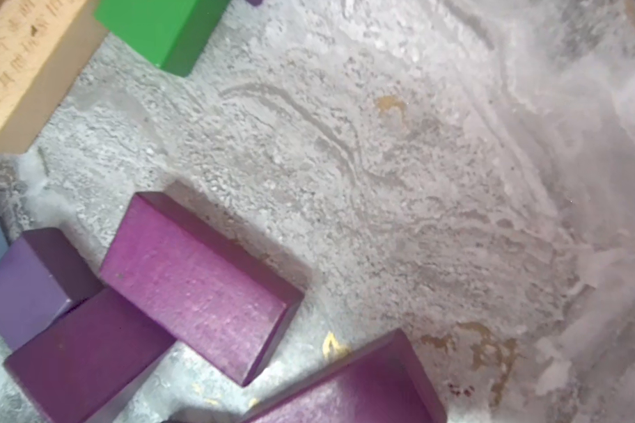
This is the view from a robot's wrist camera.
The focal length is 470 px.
Prompt: When the purple bar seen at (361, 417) is spotted before the purple cube seen at (175, 266) during a straight side-to-side glance across the photo, toward which side, left or right, is the glance moving?
Response: Left.

Prompt: If a tape measure were stretched from the purple cube seen at (175, 266) to the purple bar, which way would it unroll in the image, right or left?
Response: Right.

Prompt: Turning the picture 90 degrees anticlockwise into portrait, which half would hold the green block seen at (161, 5), the bottom or top?
Response: Bottom.

Prompt: Viewing this photo on a small screen that starts at the top and scrolls down, which of the purple bar or the purple cube seen at (175, 266) comes into view first?
Response: The purple cube.

Prompt: If you spun the picture half a turn, which of the purple bar or the purple cube seen at (175, 266) would sit higher in the frame?
Response: The purple bar.

